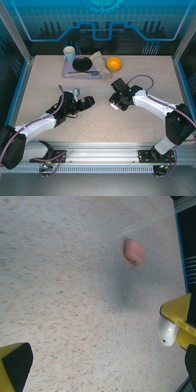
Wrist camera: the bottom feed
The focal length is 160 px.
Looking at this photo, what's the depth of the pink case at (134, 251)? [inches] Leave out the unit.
13
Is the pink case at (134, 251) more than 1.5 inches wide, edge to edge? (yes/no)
yes
